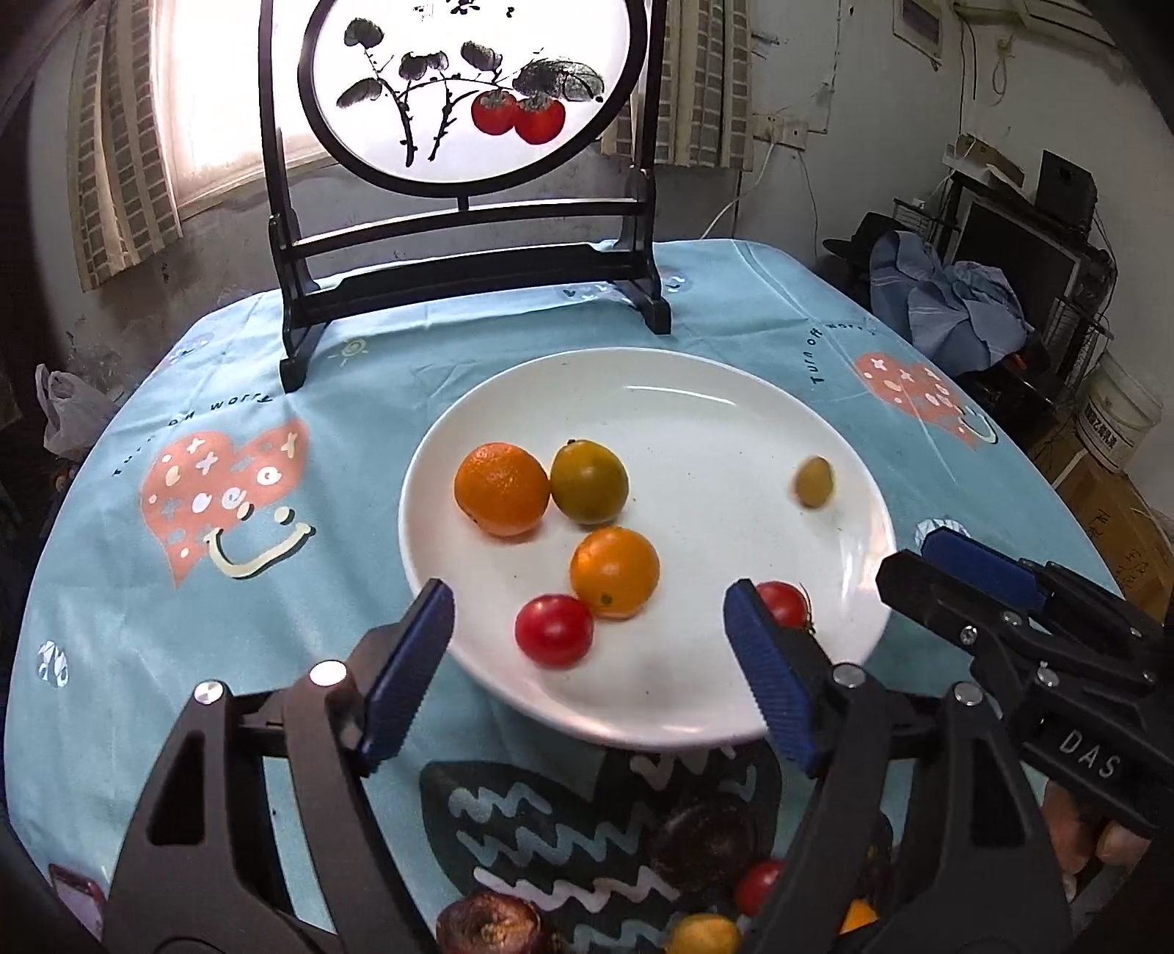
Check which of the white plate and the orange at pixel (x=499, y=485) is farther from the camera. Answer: The white plate is the farther one.
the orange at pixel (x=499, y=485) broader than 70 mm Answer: no
